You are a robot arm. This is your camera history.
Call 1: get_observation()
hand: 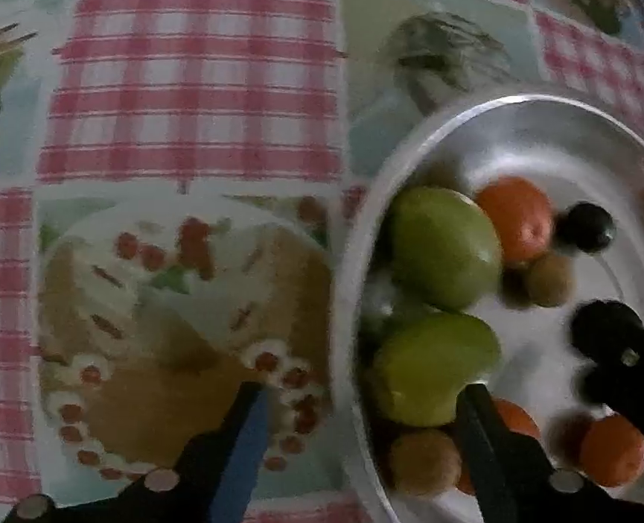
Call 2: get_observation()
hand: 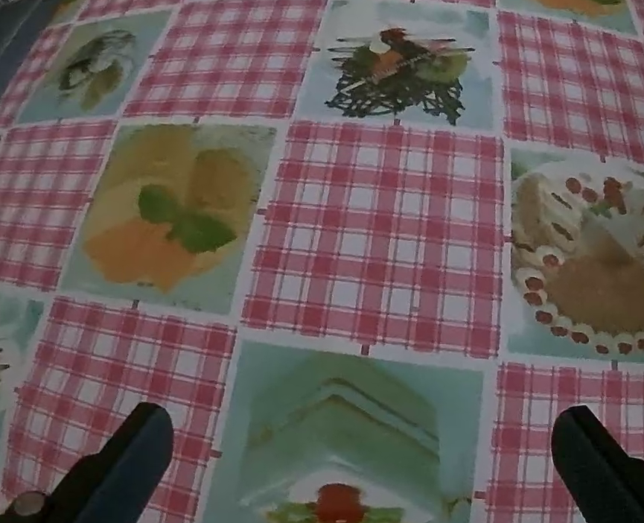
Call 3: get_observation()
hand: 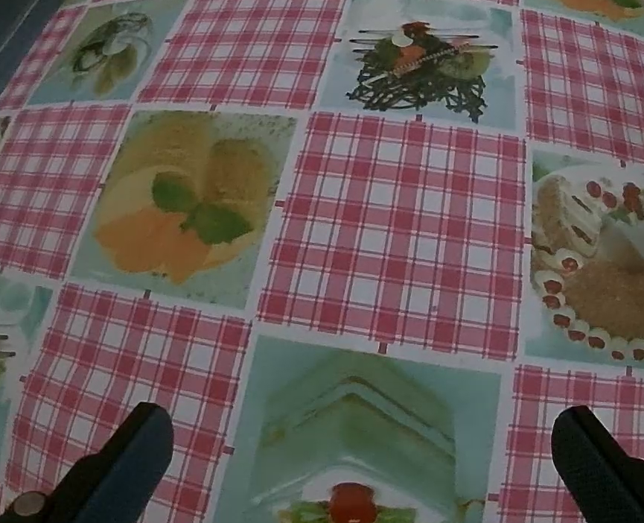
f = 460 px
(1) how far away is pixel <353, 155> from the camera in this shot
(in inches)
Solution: Pixel <353, 155> appears at a camera distance of 9.3 inches.
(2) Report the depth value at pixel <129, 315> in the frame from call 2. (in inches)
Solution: The scene depth at pixel <129, 315> in the frame from call 2 is 8.8 inches.
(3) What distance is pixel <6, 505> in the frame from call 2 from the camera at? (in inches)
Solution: The range from the camera to pixel <6, 505> in the frame from call 2 is 7.3 inches.
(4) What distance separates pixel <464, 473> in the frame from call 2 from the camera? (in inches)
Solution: In camera coordinates, pixel <464, 473> in the frame from call 2 has a depth of 6.8 inches.
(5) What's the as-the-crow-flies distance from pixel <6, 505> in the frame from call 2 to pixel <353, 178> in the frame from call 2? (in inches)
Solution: The actual distance between pixel <6, 505> in the frame from call 2 and pixel <353, 178> in the frame from call 2 is close to 10.7 inches.
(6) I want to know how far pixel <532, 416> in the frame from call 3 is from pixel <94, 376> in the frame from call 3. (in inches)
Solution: As the crow flies, pixel <532, 416> in the frame from call 3 to pixel <94, 376> in the frame from call 3 is 8.4 inches.
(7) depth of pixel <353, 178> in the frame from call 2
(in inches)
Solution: The scene depth at pixel <353, 178> in the frame from call 2 is 9.3 inches.
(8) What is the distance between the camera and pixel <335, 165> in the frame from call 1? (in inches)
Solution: Pixel <335, 165> in the frame from call 1 has a depth from the camera of 7.0 inches.
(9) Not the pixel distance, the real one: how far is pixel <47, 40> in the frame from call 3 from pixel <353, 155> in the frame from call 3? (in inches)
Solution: Measured point to point, pixel <47, 40> in the frame from call 3 and pixel <353, 155> in the frame from call 3 are 12.5 inches apart.
